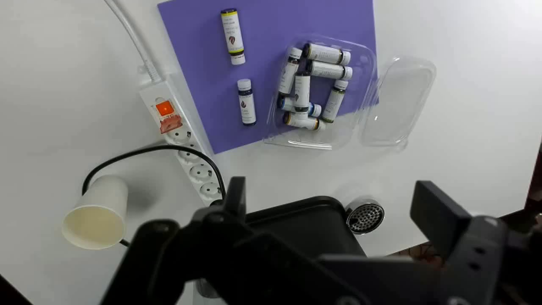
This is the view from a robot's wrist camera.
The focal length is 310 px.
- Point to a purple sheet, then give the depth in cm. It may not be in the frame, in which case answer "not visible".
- [203, 54], 48.8 cm
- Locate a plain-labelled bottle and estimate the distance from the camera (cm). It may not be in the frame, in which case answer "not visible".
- [247, 102], 51.7 cm
